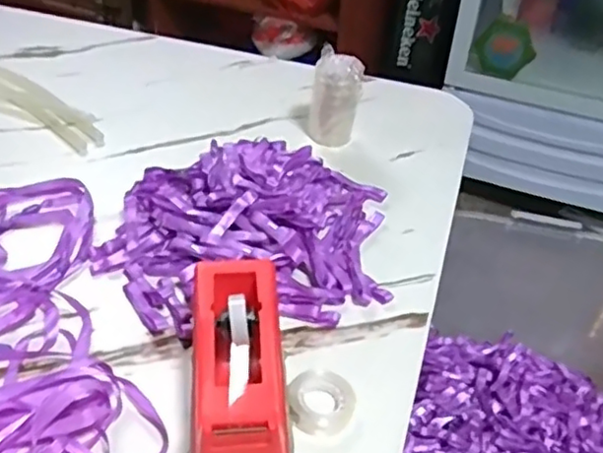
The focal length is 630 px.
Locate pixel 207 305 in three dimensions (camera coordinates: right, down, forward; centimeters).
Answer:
(-6.4, 5.4, 43.2)

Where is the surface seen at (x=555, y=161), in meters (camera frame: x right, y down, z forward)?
(0.665, -0.172, 1.662)

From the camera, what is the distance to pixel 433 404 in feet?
2.717

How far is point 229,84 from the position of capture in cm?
81.4

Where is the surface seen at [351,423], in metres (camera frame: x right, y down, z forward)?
(0.035, 0.137, 0.440)

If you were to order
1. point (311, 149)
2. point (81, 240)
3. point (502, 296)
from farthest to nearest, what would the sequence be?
point (502, 296), point (311, 149), point (81, 240)

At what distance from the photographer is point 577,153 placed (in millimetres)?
1638

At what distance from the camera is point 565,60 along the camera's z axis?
175.3 cm

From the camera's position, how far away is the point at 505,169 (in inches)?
67.18

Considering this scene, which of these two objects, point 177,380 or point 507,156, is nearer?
point 177,380

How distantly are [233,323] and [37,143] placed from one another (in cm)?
40.4

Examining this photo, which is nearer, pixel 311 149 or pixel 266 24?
pixel 311 149

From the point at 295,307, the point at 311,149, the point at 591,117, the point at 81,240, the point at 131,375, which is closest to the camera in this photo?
the point at 131,375

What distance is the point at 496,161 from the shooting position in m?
1.707

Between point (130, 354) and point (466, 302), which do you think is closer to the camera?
point (130, 354)

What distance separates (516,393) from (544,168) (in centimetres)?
99.0

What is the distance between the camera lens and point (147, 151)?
69.2 cm

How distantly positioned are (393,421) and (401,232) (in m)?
0.213

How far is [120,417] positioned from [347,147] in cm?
40.5

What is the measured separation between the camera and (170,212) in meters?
0.570

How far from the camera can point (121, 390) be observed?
0.446 m

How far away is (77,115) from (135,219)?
207 mm

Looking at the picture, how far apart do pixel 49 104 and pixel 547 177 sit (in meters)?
1.347
